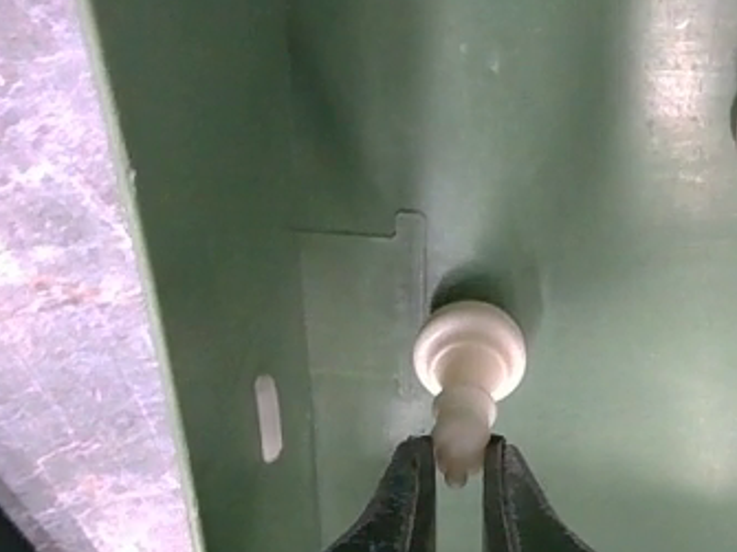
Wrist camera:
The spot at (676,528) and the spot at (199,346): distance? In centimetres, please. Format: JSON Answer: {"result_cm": 12.2}
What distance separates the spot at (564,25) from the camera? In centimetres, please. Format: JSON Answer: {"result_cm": 14.5}
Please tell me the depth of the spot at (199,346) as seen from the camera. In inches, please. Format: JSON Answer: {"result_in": 4.4}
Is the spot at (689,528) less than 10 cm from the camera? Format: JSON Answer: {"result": false}
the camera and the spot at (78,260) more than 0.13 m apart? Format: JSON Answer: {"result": true}
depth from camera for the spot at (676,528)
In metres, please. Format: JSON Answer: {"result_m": 0.189}
